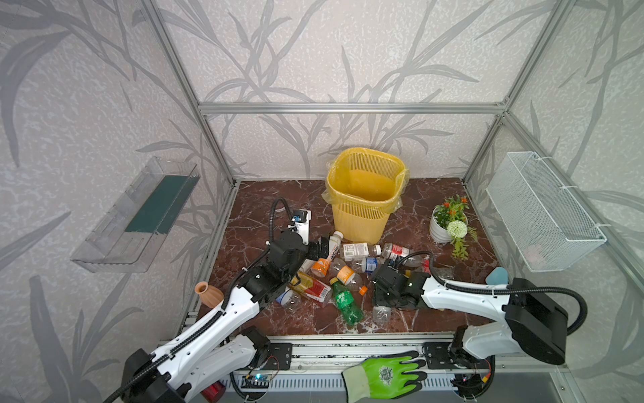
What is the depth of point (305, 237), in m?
0.652
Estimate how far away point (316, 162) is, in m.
1.191
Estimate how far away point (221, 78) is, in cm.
88.7
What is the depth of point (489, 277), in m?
0.907
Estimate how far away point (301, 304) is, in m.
0.847
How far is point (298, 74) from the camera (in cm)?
88.4
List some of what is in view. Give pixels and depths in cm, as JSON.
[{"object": "green black work glove", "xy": [391, 375], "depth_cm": 70.3}, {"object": "green soda bottle", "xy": [351, 312], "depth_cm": 83.5}, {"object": "white pot artificial flowers", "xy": [449, 220], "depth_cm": 90.5}]
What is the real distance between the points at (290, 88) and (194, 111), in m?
0.383
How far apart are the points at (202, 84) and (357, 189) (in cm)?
70.1
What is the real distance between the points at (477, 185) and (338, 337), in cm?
94.0
